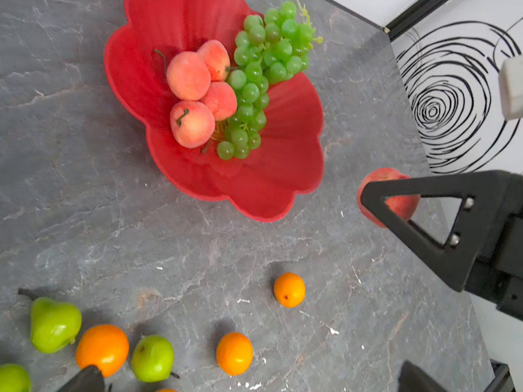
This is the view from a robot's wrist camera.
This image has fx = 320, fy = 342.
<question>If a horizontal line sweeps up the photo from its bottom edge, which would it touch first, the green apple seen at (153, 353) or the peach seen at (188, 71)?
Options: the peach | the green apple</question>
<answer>the green apple</answer>
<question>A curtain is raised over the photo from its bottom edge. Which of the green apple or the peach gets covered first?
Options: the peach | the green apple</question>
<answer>the green apple</answer>
